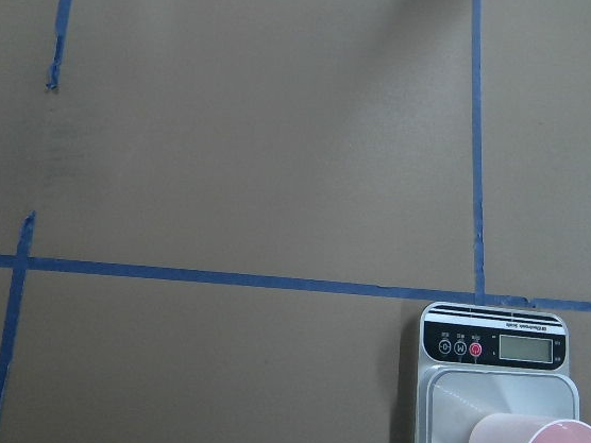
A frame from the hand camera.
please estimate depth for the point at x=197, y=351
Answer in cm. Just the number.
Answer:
40.5
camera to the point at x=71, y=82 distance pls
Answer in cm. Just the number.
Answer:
42.6
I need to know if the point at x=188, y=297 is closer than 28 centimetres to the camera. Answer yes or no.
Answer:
No.
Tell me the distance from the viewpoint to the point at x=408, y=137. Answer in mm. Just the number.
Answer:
479
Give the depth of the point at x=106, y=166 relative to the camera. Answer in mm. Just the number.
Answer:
419
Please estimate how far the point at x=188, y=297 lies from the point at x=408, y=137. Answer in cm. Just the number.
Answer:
25.5
